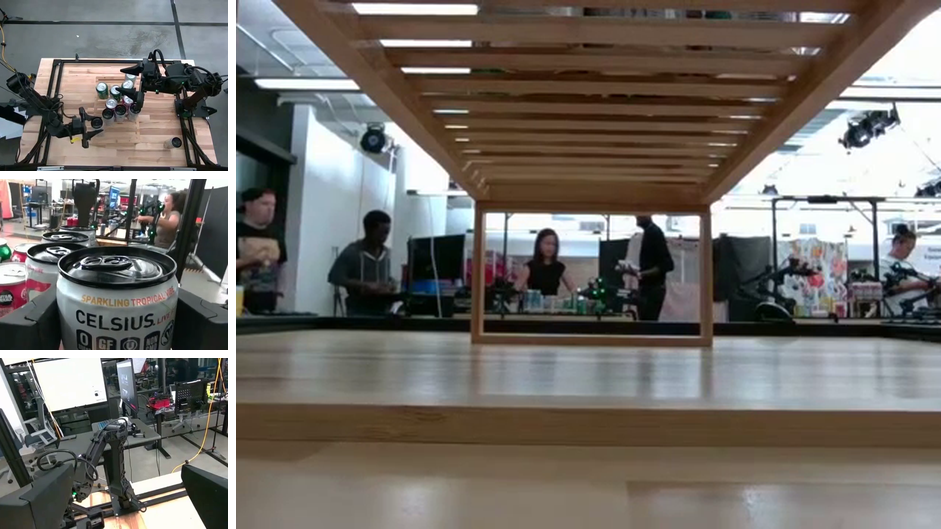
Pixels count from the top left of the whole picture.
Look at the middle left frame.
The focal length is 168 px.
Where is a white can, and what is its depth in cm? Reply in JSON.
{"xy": [117, 303], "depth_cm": 6.3}
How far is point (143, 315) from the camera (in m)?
0.064
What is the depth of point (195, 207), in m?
0.506
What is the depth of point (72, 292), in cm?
6.9
